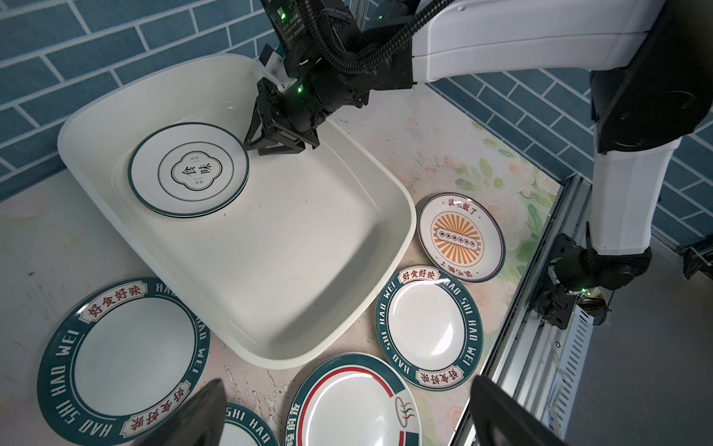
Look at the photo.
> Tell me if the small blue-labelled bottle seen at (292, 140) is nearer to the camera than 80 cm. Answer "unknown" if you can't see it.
unknown
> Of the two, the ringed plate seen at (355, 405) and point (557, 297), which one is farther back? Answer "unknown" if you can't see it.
point (557, 297)
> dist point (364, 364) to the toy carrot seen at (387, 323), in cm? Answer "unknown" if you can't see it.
unknown
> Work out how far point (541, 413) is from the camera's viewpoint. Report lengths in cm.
39.9 cm
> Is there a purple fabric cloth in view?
no
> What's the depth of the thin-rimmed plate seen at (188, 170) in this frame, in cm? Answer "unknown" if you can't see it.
42.2 cm
